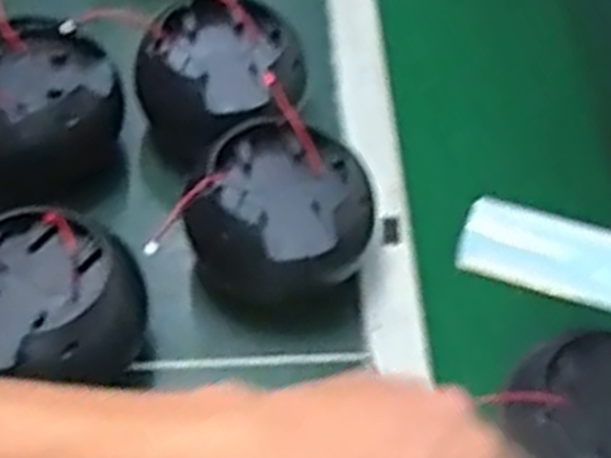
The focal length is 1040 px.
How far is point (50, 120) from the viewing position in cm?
73.4

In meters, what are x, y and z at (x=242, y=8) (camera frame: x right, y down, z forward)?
(-0.048, -0.168, 0.806)

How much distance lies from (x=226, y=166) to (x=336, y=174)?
0.252 ft

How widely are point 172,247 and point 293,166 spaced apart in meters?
0.10

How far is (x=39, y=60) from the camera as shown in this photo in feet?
2.54

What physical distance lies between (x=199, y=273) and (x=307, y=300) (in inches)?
3.32

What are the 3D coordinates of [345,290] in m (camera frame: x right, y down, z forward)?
(0.028, 0.042, 0.720)

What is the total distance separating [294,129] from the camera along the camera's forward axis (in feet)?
2.38

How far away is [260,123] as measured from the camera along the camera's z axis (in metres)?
0.74

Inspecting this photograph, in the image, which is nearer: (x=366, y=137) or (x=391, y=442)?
(x=391, y=442)

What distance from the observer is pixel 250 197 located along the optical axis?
70.7cm

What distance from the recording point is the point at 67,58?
0.78 meters

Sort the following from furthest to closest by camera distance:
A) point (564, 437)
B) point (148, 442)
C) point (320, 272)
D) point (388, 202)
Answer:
point (388, 202), point (320, 272), point (564, 437), point (148, 442)

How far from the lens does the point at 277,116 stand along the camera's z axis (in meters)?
0.74

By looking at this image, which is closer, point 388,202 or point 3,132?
point 3,132

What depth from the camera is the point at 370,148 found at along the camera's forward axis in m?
0.84

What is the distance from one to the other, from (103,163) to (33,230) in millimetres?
154

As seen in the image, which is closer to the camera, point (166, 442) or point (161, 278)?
point (166, 442)

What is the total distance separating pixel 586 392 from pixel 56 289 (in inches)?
13.07

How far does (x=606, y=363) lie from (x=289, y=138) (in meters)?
0.27

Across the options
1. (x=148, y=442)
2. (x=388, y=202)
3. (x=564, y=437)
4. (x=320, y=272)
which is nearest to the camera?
(x=148, y=442)

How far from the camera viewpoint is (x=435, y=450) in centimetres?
38.7

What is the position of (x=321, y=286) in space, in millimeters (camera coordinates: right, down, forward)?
(11, 40, 716)
